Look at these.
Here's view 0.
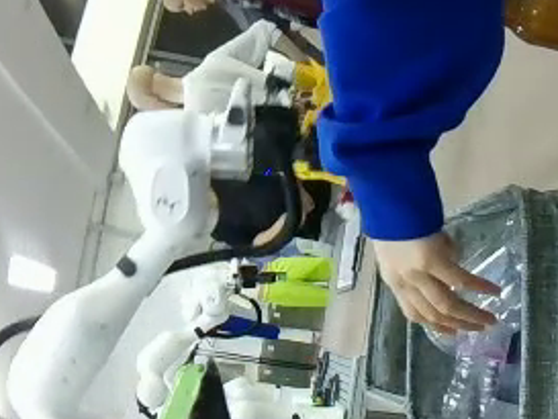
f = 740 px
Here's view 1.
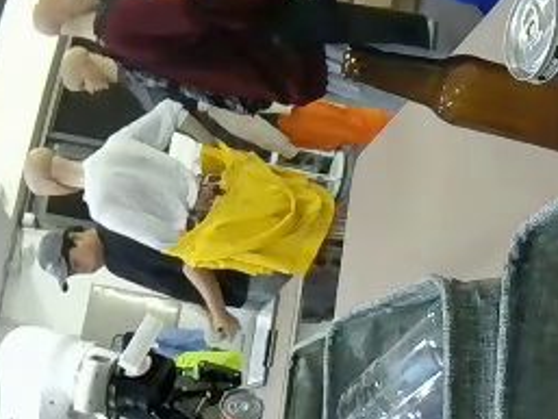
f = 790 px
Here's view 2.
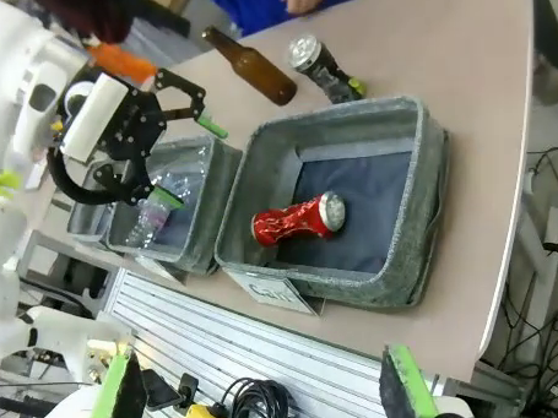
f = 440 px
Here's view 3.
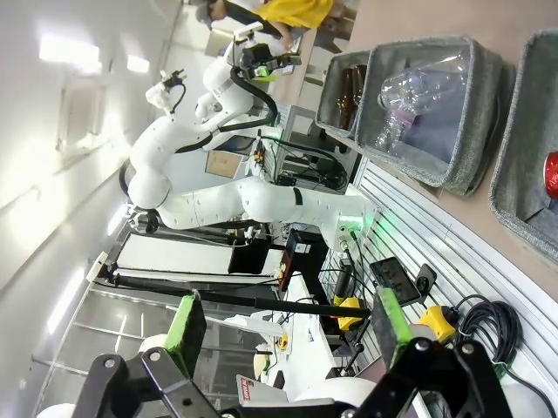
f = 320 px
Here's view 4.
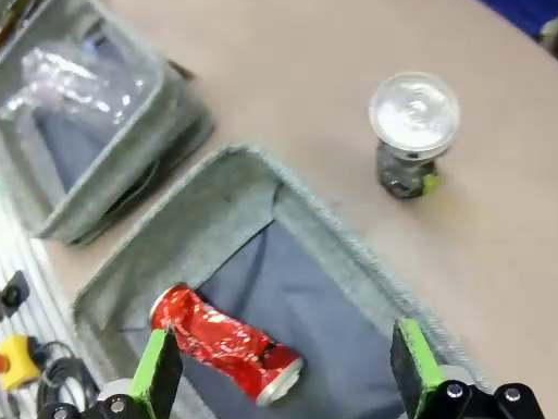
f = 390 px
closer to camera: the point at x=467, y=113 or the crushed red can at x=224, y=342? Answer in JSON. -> {"value": "crushed red can at x=224, y=342"}
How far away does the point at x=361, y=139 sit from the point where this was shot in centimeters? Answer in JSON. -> {"value_cm": 36.7}
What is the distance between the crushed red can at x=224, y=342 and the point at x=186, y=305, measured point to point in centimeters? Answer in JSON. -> {"value_cm": 4.4}
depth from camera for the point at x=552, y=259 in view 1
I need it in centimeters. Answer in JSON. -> {"value_cm": 46.3}
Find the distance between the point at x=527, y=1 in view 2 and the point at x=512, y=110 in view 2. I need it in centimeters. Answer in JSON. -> {"value_cm": 18.7}
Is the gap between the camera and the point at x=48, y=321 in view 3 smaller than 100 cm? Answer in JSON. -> {"value": false}
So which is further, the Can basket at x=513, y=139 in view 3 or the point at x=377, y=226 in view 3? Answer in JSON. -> {"value": "point at x=377, y=226 in view 3"}
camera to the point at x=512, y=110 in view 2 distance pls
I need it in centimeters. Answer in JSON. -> {"value_cm": 47.0}
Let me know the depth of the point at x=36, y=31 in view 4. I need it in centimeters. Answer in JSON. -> {"value_cm": 42.7}
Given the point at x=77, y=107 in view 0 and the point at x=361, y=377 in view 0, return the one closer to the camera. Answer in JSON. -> {"value": "point at x=361, y=377 in view 0"}
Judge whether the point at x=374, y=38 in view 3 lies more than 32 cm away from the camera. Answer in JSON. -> {"value": true}
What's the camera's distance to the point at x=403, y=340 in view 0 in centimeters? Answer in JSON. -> {"value_cm": 109.0}
